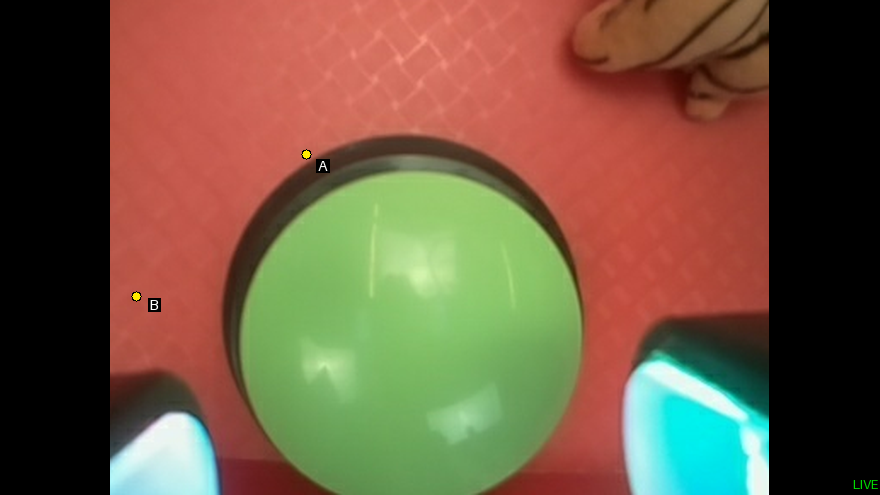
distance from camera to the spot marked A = 5.5 in
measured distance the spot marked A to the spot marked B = 2.2 in
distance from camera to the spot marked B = 5.5 in
